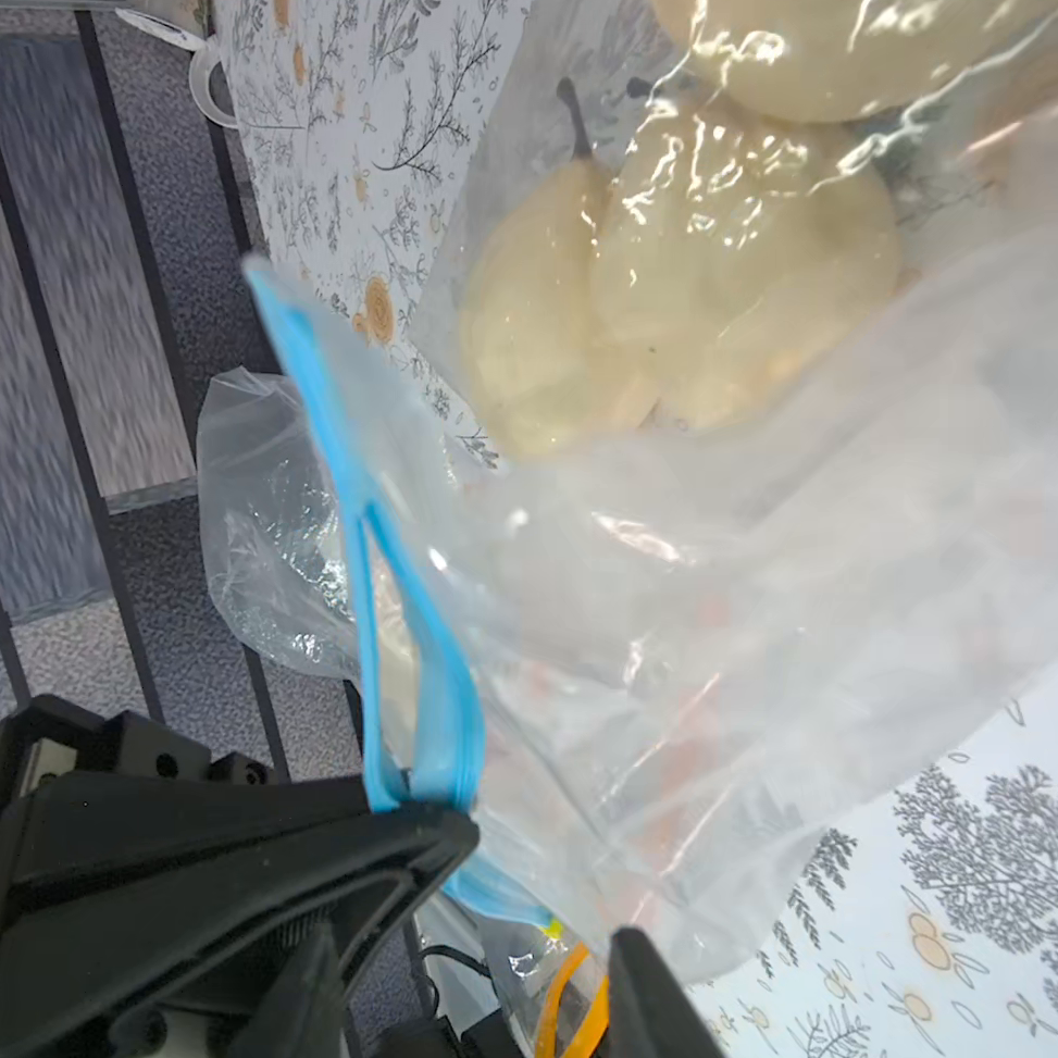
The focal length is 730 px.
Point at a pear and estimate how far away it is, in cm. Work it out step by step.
Location: (746, 265)
Edges: (639, 127), (819, 352)
Size in the image = √((819 − 639)² + (352 − 127)²) = 288 px
True size ≈ 6.9 cm
Distance from the camera = focal length × true size ÷ size in the image = 730 × 6.9 ÷ 288 = 17.5 cm
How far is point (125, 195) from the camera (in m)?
0.62
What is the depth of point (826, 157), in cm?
16.6
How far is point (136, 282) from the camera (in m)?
0.63
